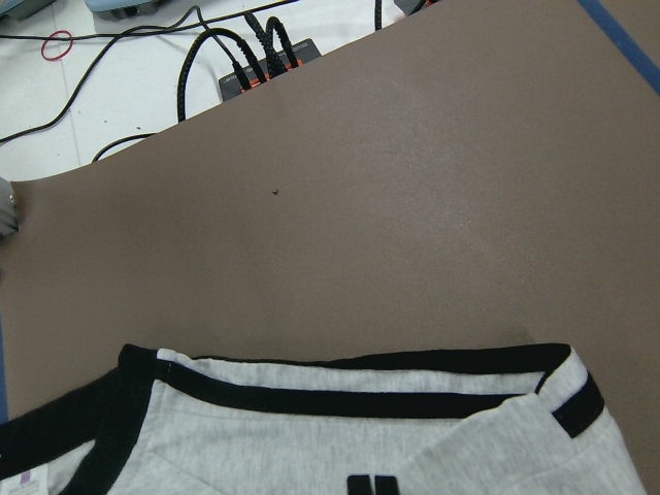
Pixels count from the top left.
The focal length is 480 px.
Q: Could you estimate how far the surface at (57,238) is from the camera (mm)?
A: 297 mm
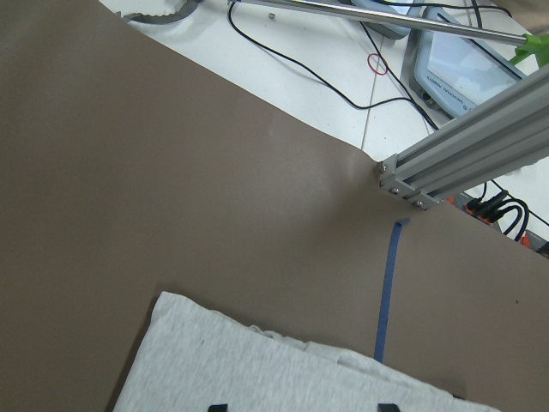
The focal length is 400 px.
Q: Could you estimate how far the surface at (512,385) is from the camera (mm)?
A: 414 mm
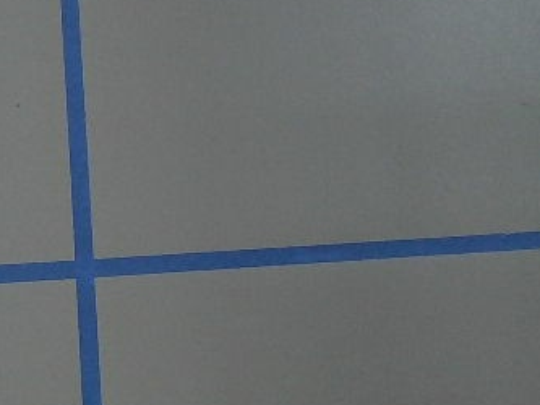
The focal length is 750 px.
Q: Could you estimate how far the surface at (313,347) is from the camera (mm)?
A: 414 mm
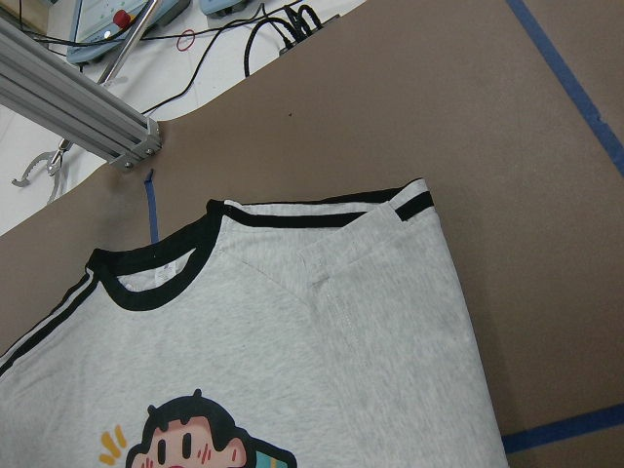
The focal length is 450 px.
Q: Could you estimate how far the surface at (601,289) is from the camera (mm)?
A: 279 mm
